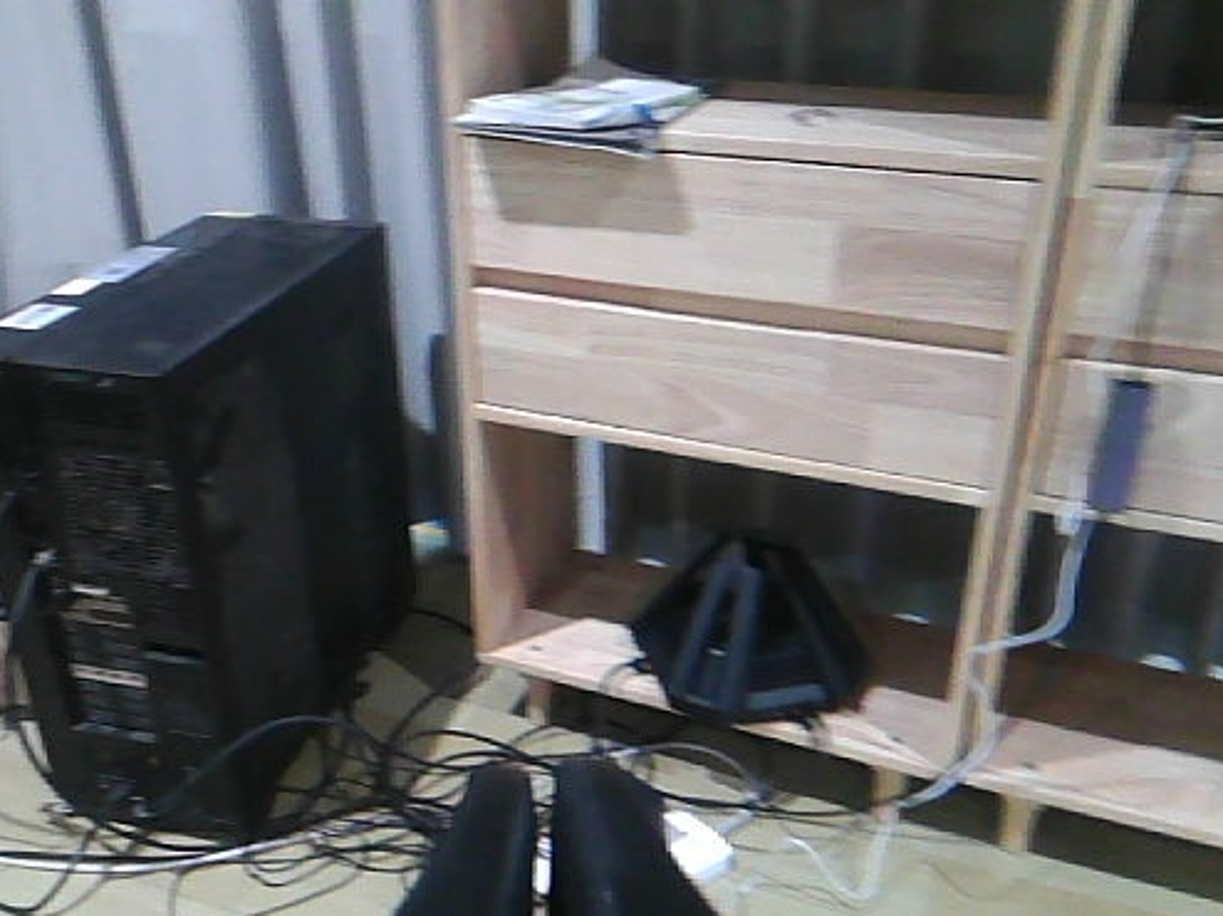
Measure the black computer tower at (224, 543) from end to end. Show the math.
True span ≈ 64.4 cm
Endpoints: (144, 246), (284, 762)
Apparent span = √((284 − 144)² + (762 − 246)²) = 535 px
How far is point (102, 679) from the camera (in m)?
1.356
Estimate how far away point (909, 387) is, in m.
1.166
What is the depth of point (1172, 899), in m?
1.331
